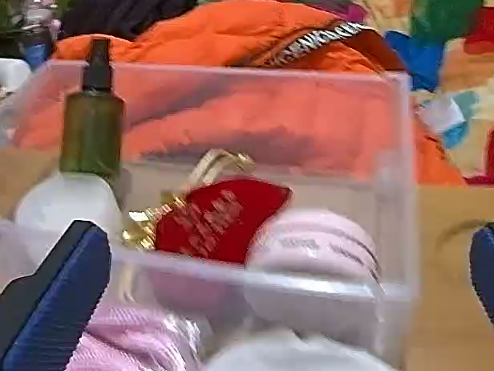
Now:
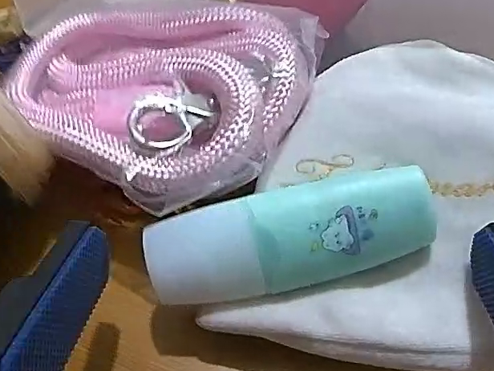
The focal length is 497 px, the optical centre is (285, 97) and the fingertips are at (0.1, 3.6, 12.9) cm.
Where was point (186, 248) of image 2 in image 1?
out of view
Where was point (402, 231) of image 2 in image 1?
out of view
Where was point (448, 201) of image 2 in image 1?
out of view
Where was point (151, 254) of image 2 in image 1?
out of view
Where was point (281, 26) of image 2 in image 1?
[174, 336]
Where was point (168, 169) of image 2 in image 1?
out of view
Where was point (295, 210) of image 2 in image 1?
out of view
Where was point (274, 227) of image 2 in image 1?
out of view
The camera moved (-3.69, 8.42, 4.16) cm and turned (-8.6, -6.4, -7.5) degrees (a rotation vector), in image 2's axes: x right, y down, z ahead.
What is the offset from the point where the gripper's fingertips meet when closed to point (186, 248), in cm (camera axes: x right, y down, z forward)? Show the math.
Same point in image 1: out of view, so can't triangulate
Depth: about 11.7 cm
Right of the camera: about -2.5 cm
Down from the camera: about 3.7 cm
From the fingertips = (right, down, depth) - fingertips = (-2.5, 3.7, 11.7) - (0.1, 3.6, 12.9) = (-2.6, 0.1, -1.2) cm
Between the fingers? maybe
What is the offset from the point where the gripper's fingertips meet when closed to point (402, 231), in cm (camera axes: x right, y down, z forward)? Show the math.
Same point in image 1: out of view, so can't triangulate
Depth: about 11.4 cm
Right of the camera: about 2.8 cm
Down from the camera: about 3.2 cm
From the fingertips = (right, down, depth) - fingertips = (2.8, 3.2, 11.4) - (0.1, 3.6, 12.9) = (2.7, -0.4, -1.5) cm
Between the fingers? maybe
